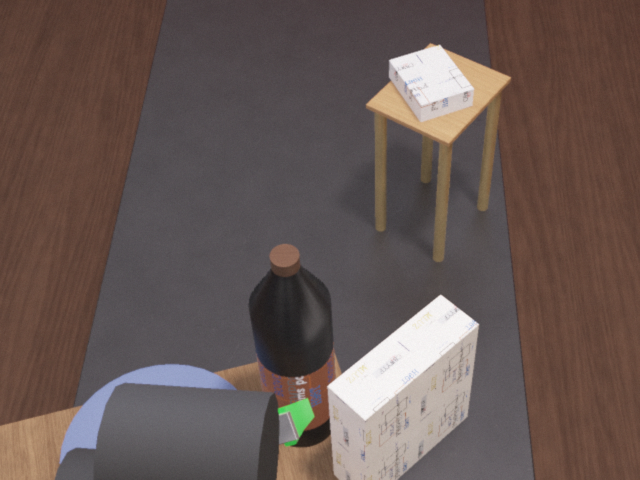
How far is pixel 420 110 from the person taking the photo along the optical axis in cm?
122.6

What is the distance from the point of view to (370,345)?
131.7 cm

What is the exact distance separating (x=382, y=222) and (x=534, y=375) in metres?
1.09

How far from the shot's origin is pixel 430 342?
108.1 cm

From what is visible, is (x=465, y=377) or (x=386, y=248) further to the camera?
(x=386, y=248)

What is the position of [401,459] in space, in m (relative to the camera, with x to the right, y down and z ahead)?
(0.094, 0.252, 1.162)

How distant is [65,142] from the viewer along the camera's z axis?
9.752 ft

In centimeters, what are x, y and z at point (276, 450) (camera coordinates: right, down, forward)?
(-2.6, 12.7, 61.3)

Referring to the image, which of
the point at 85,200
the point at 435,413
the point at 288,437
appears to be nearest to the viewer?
the point at 288,437

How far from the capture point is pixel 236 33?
1754 millimetres

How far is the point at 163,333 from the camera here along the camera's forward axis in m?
1.34

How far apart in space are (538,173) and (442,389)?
1775 millimetres

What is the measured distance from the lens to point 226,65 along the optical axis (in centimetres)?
169.9

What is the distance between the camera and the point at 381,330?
1332mm

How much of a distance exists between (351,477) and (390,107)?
451 millimetres

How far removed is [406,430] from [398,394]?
0.301ft

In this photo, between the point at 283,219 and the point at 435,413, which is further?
the point at 283,219
